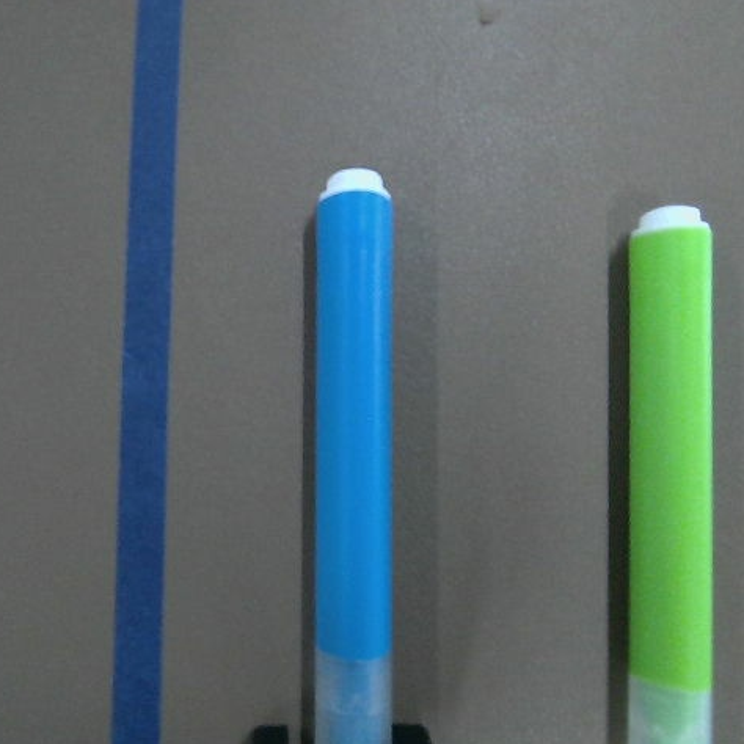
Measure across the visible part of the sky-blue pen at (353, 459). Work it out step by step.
Physical span ~ 1.4 cm
Edge pixels: (317, 459), (390, 459)
Span in pixels = 390 - 317 = 73 px
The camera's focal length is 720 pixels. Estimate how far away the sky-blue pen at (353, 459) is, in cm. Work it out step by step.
Distance from the camera = focal length * physical span / span in pixels = 720 * 1.4 / 73 = 13.8 cm
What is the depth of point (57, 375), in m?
0.155
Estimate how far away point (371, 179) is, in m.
0.149
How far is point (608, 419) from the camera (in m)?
0.158
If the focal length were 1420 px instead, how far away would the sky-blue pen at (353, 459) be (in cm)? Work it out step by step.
Distance from the camera = focal length * physical span / span in pixels = 1420 * 1.4 / 73 = 27.2 cm
